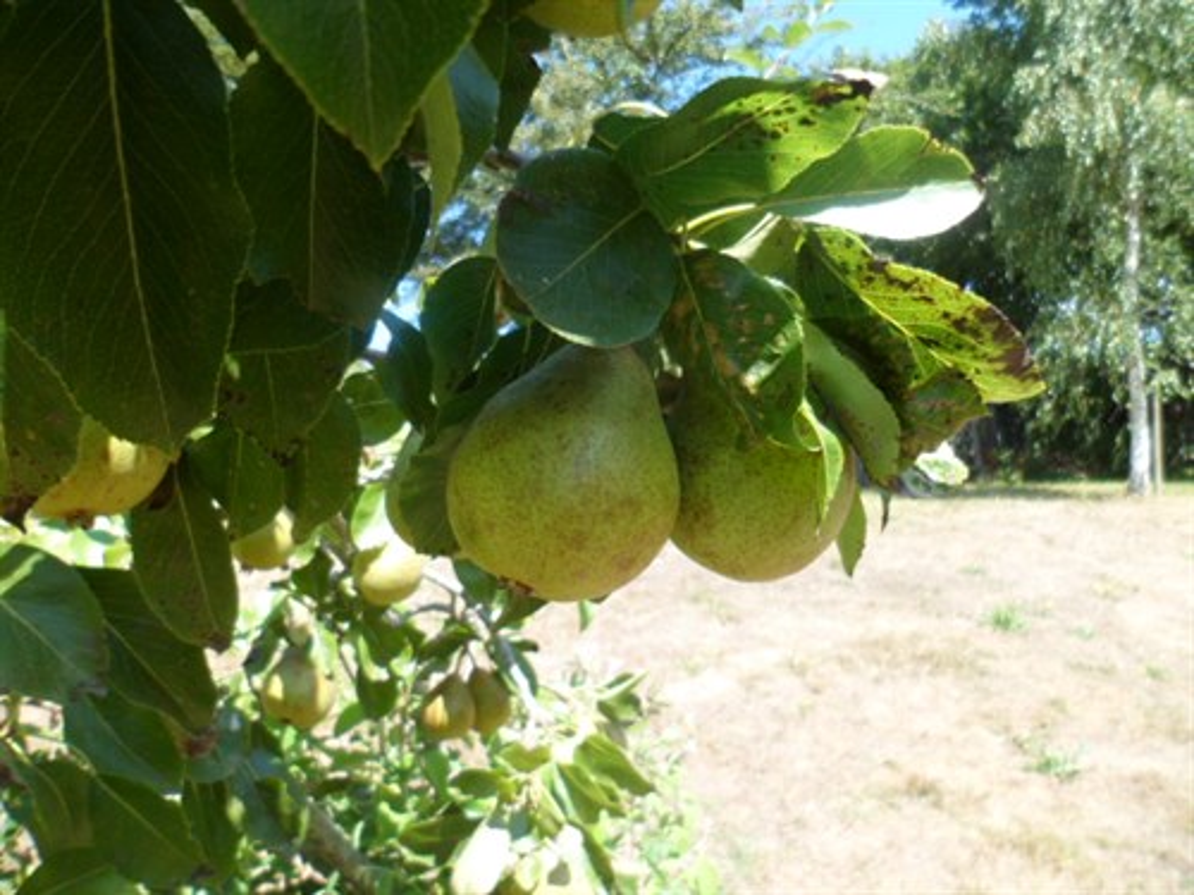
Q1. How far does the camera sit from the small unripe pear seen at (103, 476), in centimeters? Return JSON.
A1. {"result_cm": 70.0}

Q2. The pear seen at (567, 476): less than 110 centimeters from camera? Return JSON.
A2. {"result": true}

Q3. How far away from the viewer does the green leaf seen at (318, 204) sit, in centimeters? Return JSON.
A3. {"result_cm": 57.0}

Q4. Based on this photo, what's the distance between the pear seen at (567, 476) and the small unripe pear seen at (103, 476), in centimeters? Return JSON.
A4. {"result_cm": 18.0}

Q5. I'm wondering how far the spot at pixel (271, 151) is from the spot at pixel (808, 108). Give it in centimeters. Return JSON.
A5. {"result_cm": 16.8}

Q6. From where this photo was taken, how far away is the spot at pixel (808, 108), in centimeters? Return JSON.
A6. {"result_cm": 60.5}

